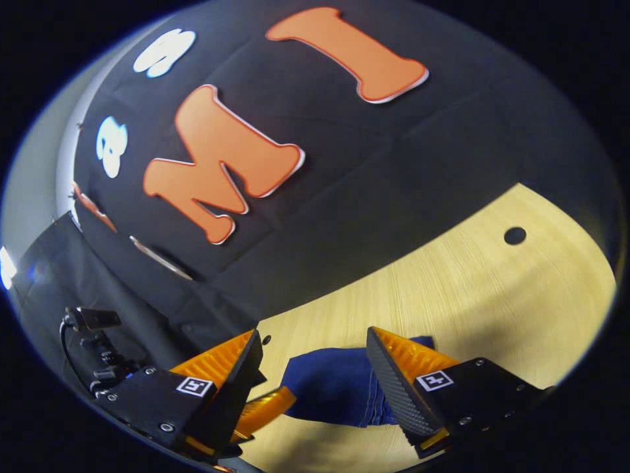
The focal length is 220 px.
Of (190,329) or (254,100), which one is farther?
(190,329)

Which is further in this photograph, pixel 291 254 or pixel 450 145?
pixel 291 254

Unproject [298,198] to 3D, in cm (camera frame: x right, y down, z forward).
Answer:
(-3.4, -9.4, 44.8)

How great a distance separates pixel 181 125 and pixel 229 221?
29.0 cm

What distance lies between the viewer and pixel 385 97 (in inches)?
11.69

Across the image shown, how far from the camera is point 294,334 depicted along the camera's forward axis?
63.7 cm

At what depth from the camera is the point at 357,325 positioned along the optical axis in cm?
48.9

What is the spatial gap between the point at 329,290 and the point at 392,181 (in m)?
0.427

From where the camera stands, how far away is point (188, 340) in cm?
85.2

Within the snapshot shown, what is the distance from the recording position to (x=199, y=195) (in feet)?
1.432

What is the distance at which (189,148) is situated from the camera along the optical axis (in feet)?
1.178

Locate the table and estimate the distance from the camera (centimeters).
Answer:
(476,295), 30.9 centimeters

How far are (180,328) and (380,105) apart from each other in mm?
1304

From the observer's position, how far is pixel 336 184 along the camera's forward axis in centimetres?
42.5

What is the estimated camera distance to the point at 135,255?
0.572 metres

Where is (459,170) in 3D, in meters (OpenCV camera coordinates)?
(0.327, -0.170, 0.374)

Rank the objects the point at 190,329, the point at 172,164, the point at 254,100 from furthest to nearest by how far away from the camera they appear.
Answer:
the point at 190,329 → the point at 172,164 → the point at 254,100

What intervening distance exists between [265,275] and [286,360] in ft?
1.030

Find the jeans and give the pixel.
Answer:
(338, 387)
